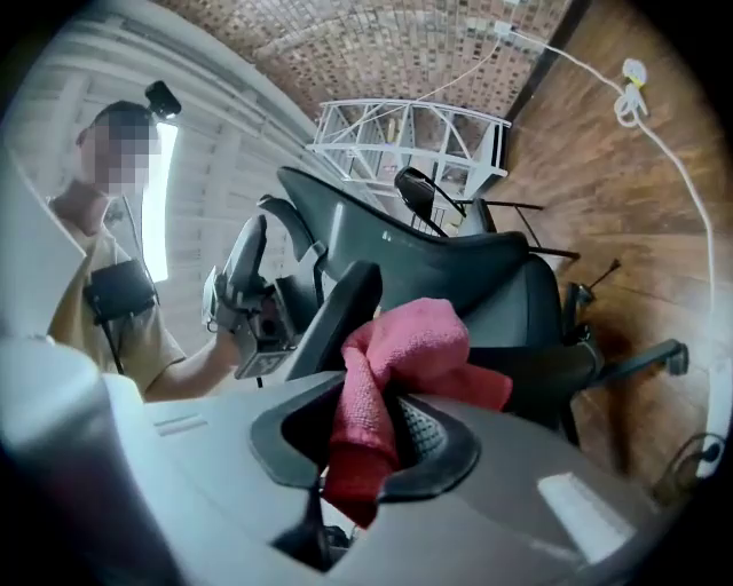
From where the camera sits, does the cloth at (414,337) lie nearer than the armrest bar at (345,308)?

Yes

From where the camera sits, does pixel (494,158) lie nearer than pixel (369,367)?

No

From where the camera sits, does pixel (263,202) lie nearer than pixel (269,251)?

Yes

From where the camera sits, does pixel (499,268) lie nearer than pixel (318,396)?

No

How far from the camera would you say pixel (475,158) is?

60.8 in

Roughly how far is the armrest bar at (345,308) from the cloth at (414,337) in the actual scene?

2.0 in

